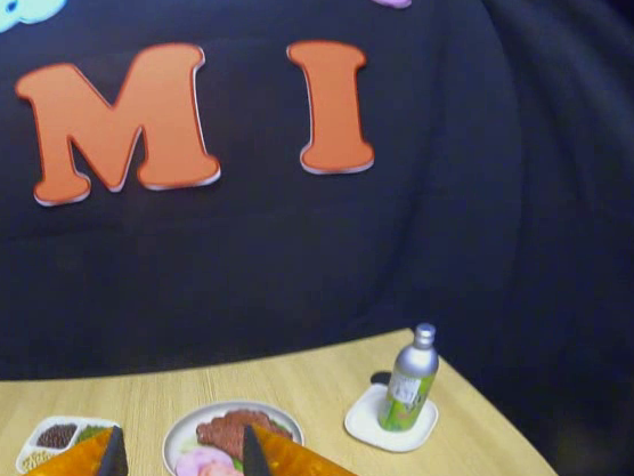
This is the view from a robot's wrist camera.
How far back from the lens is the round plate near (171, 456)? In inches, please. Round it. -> 16
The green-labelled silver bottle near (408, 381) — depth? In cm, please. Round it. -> 44
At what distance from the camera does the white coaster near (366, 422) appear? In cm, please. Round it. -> 50
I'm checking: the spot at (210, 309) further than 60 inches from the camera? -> No.
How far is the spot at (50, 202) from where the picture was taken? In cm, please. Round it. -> 56
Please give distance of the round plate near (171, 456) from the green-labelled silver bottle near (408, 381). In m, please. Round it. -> 0.34
